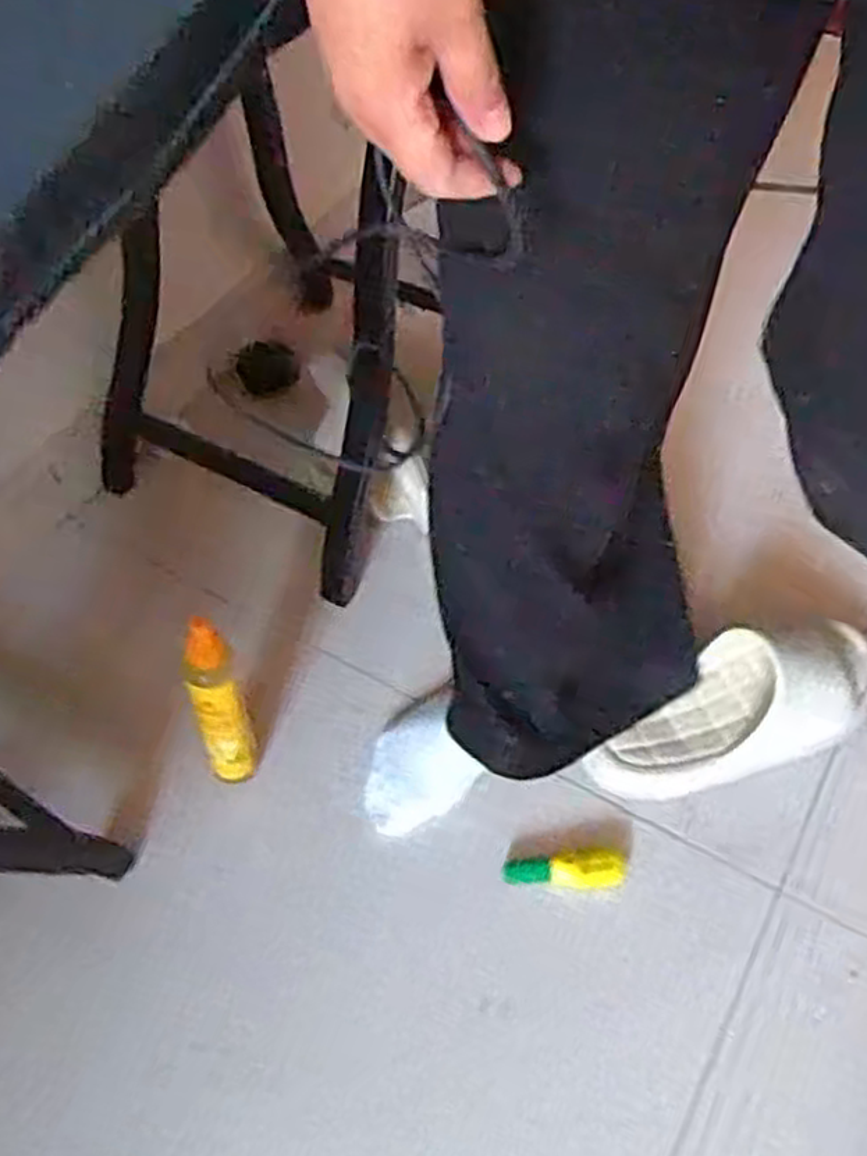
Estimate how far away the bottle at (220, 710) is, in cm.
78.3
